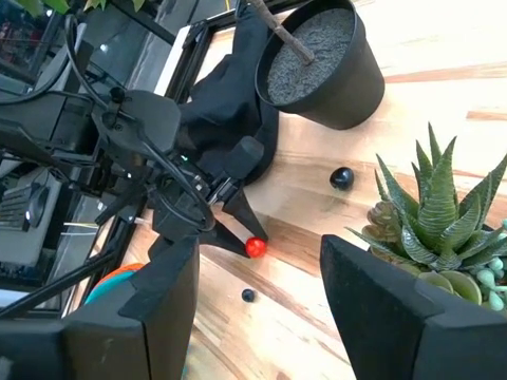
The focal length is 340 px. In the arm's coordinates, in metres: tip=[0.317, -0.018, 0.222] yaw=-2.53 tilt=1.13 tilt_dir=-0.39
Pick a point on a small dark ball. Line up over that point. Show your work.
Small dark ball: at (343, 174)
Where the gripper would land: (490, 322)
Gap right in the picture ≈ -0.077 m
Gap up in the picture ≈ 0.149 m
Picture right, in the arm's axes = (cos(yaw), sin(yaw)) = (cos(-2.53), sin(-2.53)) = (-0.819, -0.574)
Picture up, in the arm's axes = (-sin(yaw), cos(yaw)) = (0.574, -0.819)
Move = gap right × picture right + gap up × picture up = -0.077 × (-0.819, -0.574) + 0.149 × (0.574, -0.819) = (0.149, -0.078) m
New position = tip + move = (0.317, -0.018) + (0.149, -0.078) = (0.466, -0.096) m
Distance to move = √(0.149² + (-0.078)²) = 0.168 m
Lined up before moving (within 0.02 m)? 0.168 ≥ 0.02, so no
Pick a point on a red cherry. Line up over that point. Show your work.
Red cherry: at (257, 246)
Where the gripper would land: (490, 322)
Gap right in the picture ≈ -0.202 m
Gap up in the picture ≈ 0.105 m
Picture right, in the arm's axes = (cos(yaw), sin(yaw)) = (cos(-2.53), sin(-2.53)) = (-0.819, -0.574)
Picture up, in the arm's axes = (-sin(yaw), cos(yaw)) = (0.574, -0.819)
Move = gap right × picture right + gap up × picture up = -0.202 × (-0.819, -0.574) + 0.105 × (0.574, -0.819) = (0.226, 0.030) m
New position = tip + move = (0.317, -0.018) + (0.226, 0.030) = (0.543, 0.012) m
Distance to move = √(0.226² + 0.030²) = 0.228 m
Lined up before moving (within 0.02 m)? 0.228 ≥ 0.02, so no
